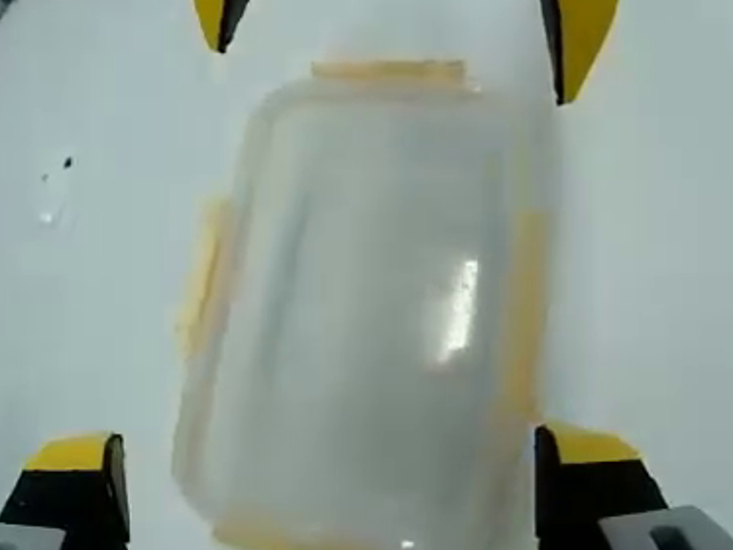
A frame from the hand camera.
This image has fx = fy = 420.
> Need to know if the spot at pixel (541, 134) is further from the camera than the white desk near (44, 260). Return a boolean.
false
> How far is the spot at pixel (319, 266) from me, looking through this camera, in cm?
Roughly 21.2 centimetres.
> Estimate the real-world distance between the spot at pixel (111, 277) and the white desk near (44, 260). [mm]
91 millimetres or so.
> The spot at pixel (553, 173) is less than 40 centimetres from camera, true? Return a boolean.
true
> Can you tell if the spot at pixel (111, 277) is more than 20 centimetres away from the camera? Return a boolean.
true
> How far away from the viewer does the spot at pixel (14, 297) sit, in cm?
Its depth is about 26.1 centimetres.
